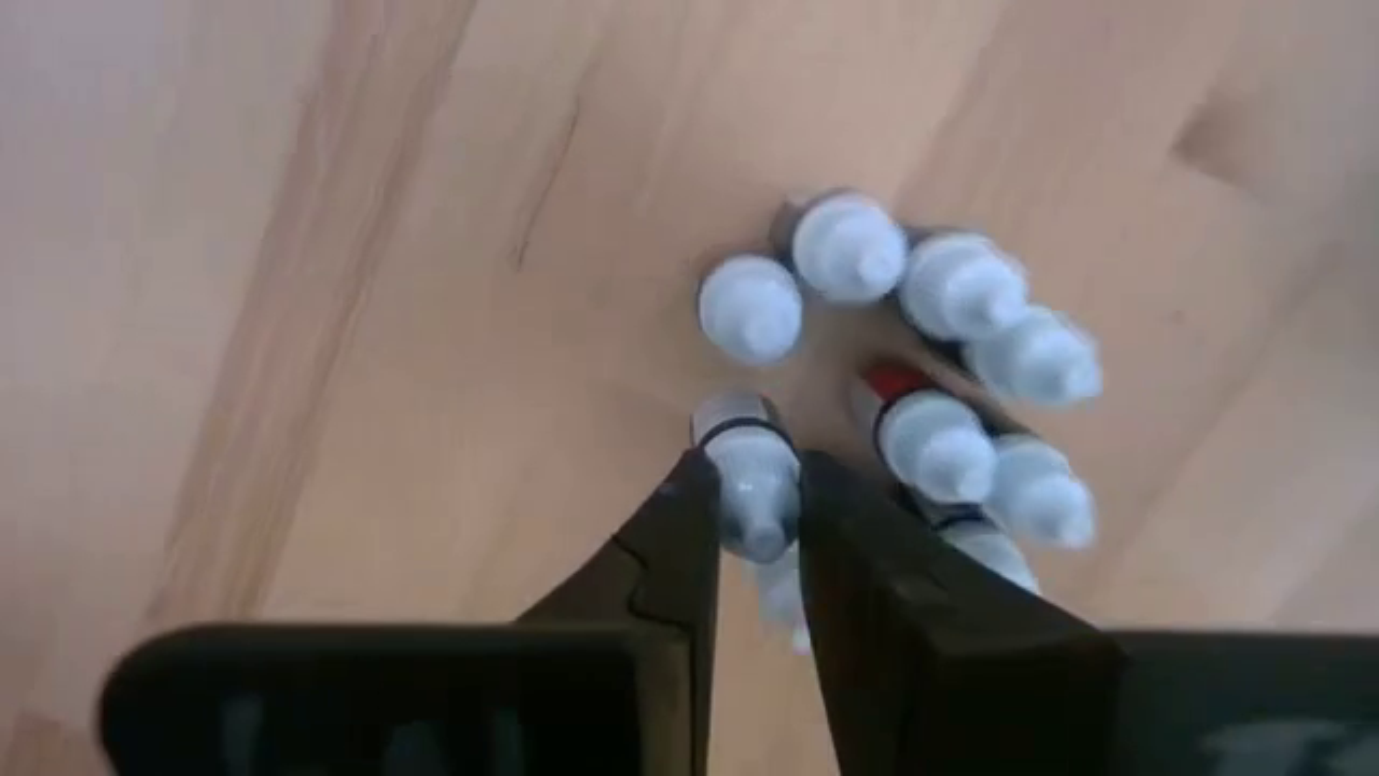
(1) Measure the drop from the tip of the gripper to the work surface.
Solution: 5.0cm.
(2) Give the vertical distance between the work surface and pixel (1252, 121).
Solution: 0.0cm.
